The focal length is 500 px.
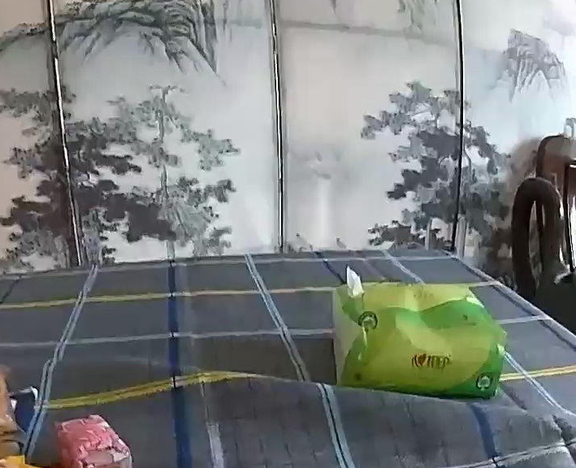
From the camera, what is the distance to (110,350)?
416 millimetres

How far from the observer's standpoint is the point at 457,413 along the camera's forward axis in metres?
0.322

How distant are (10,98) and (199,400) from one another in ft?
3.046

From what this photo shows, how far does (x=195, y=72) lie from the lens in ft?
3.588

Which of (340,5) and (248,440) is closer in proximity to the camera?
(248,440)

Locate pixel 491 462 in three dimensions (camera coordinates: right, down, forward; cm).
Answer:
(14.4, 13.9, 29.0)

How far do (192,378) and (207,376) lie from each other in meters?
0.012

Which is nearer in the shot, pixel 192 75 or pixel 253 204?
pixel 192 75

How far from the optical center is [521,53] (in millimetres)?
1273

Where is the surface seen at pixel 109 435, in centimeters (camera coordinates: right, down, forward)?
(-9.8, 11.1, 24.9)

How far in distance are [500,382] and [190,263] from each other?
1.411 ft

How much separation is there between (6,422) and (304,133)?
1.053 metres

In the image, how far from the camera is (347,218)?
130.2cm

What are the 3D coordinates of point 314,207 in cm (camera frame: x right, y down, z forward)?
(6.9, -6.8, 127.5)

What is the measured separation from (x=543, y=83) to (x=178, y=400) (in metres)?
1.426

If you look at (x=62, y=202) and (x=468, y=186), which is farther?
(x=468, y=186)

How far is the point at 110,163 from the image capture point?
1066mm

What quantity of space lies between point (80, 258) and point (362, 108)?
783 mm

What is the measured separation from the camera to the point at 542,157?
133.7cm

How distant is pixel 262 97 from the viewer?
3.835 ft

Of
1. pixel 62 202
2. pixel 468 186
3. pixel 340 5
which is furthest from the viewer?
pixel 468 186

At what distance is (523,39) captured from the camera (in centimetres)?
126.5

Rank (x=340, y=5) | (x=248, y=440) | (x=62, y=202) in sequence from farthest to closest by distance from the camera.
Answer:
(x=340, y=5) → (x=62, y=202) → (x=248, y=440)
